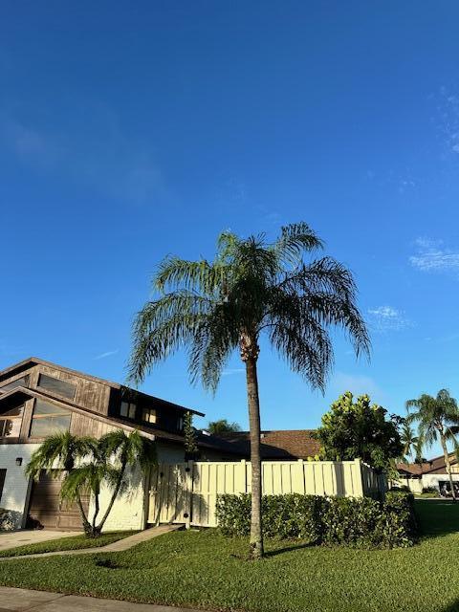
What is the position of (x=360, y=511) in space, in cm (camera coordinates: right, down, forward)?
(334, 521, 1170)

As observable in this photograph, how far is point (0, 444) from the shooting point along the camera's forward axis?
18.9 metres

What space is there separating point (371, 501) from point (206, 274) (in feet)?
23.7

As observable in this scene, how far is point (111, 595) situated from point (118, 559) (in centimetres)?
369

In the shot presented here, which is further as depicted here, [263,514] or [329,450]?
[329,450]

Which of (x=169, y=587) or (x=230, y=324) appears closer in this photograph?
(x=169, y=587)

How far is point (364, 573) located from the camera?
856cm

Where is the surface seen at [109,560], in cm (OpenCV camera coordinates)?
(-275, 584, 1055)

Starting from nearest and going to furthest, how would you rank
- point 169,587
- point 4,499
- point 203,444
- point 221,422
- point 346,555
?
point 169,587 < point 346,555 < point 4,499 < point 203,444 < point 221,422

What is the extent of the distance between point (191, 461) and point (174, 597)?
8833 mm

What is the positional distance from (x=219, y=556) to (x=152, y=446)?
5893mm

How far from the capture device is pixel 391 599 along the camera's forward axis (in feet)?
22.4

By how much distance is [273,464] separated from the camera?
48.3 ft

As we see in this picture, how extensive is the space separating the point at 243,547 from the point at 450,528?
852cm

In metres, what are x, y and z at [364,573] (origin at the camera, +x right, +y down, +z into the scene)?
(2.52, 4.97, 8.56)

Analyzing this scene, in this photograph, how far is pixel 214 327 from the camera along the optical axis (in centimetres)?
1159

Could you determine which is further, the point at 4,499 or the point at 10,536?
the point at 4,499

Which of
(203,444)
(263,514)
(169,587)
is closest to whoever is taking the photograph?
(169,587)

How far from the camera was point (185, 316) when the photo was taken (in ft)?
38.8

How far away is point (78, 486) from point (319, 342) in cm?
832

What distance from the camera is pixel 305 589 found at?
24.2ft

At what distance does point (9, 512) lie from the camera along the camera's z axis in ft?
57.4

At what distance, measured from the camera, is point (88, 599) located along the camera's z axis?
720cm
